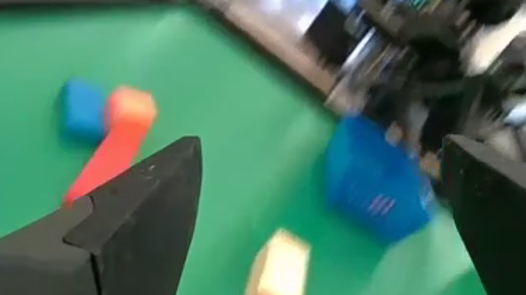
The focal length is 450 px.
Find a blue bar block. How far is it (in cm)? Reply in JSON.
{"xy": [83, 97], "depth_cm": 36.5}
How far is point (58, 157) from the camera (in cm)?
32.1
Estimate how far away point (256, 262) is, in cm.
33.5
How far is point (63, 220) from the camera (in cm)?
6.5
